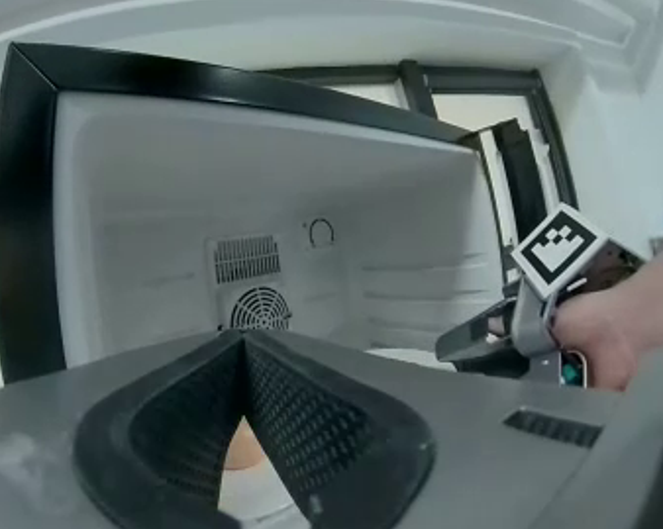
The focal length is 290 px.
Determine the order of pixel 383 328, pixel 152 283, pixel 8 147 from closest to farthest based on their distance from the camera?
pixel 8 147 < pixel 152 283 < pixel 383 328

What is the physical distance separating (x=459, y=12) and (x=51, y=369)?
56.33 inches

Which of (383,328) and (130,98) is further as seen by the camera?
(383,328)

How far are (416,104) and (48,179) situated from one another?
4.299 feet

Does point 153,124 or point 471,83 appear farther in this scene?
point 471,83

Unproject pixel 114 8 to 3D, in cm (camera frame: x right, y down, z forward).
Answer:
(-61.3, -76.2, 50.8)

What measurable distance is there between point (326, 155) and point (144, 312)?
0.759 ft

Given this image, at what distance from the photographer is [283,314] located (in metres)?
0.37

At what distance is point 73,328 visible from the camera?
0.07 meters

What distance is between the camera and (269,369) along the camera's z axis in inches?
3.98

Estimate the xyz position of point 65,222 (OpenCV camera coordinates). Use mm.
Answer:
(-81, -9, 68)

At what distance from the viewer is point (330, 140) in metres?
0.16

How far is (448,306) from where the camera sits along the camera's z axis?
1.234 feet

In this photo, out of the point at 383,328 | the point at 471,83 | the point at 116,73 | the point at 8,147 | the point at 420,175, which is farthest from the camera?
the point at 471,83

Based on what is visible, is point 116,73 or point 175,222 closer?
point 116,73

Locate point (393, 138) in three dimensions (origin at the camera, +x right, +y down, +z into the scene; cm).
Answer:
(4.5, -8.3, 19.5)

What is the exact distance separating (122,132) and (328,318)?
37.9cm

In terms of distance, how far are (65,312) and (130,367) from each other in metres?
0.03

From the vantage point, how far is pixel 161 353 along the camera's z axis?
3.52 inches

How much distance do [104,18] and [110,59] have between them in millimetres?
962

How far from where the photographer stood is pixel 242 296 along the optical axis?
331mm

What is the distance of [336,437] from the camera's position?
0.08 metres

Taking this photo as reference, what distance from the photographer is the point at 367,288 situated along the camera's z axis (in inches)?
17.87
